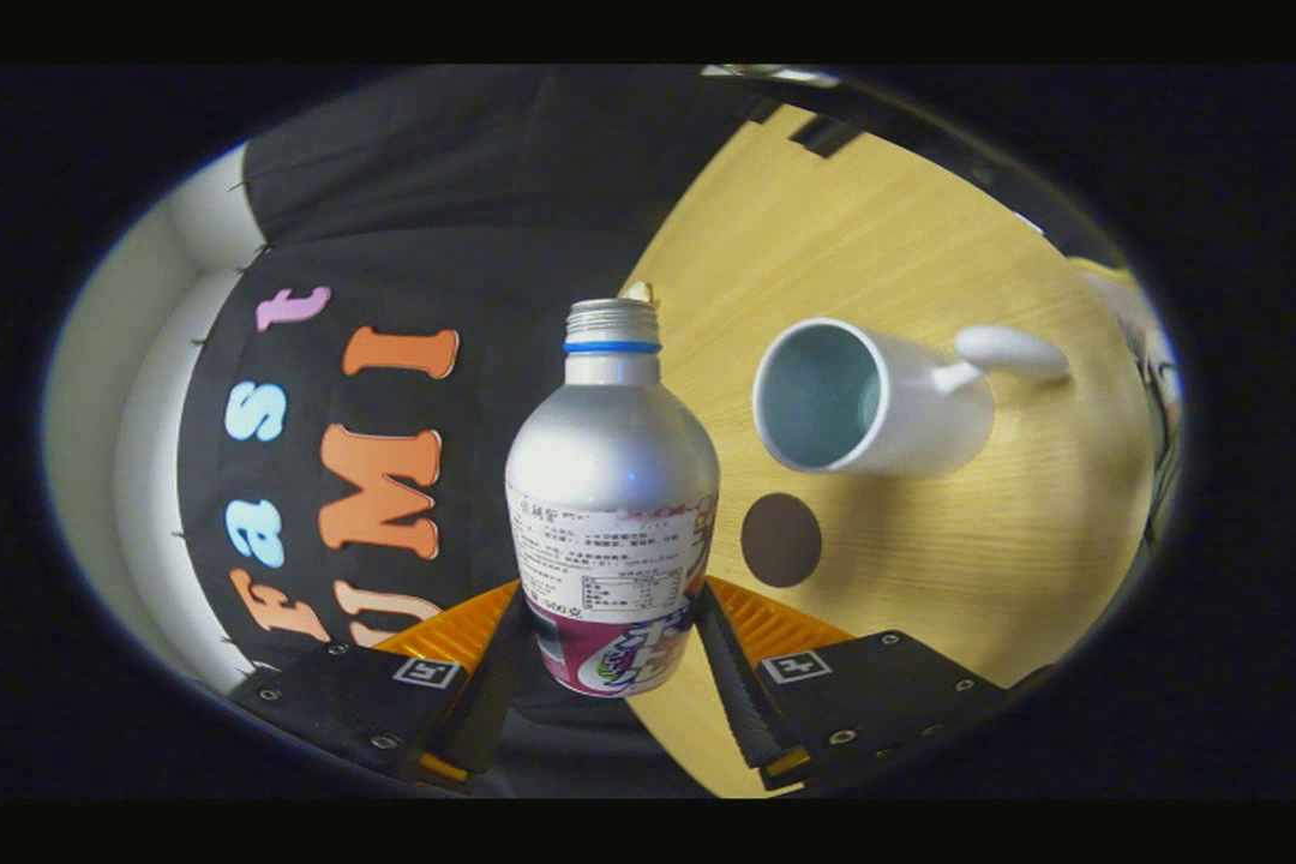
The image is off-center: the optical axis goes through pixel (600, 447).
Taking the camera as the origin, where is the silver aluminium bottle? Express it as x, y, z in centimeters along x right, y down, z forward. (0.4, 0.9, 9.2)
